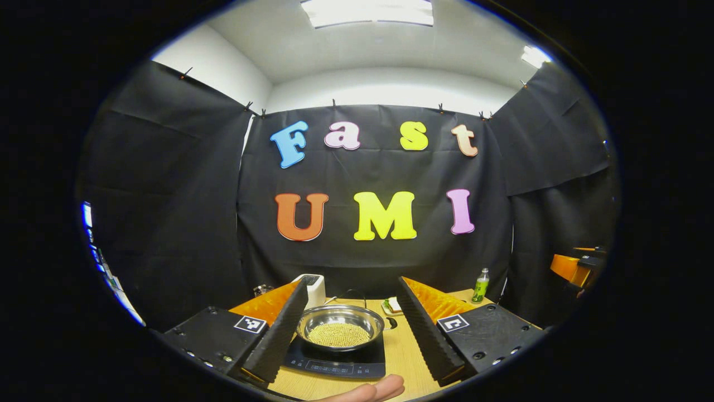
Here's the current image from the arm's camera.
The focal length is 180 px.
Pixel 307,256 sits 93.0 cm from the camera.
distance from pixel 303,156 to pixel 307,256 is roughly 66.6 cm
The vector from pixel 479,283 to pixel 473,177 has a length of 70.4 cm.
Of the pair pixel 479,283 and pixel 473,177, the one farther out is pixel 473,177.
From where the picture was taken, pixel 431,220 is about 92.1 cm away.
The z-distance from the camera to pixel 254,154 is 100.5 cm.
